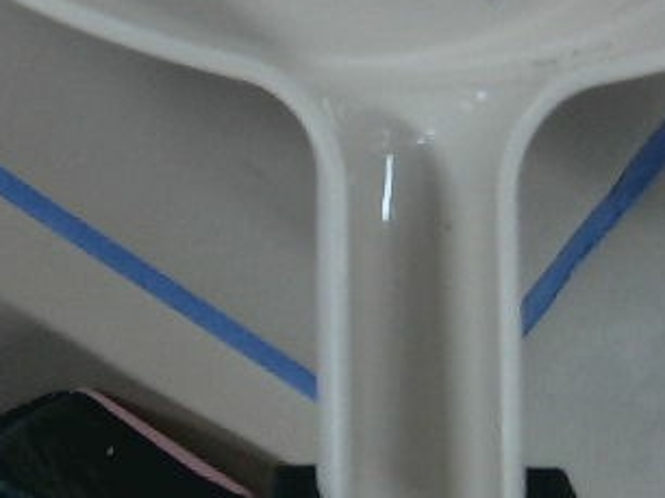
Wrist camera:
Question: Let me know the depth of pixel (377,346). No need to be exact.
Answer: 148 mm.

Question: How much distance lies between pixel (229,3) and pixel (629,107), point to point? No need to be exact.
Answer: 213 mm.

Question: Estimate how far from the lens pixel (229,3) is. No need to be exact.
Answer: 194 mm.

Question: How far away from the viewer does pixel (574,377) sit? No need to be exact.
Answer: 379 mm.

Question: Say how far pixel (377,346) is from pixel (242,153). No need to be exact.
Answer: 236 mm.

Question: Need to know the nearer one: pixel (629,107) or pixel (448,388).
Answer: Pixel (448,388).

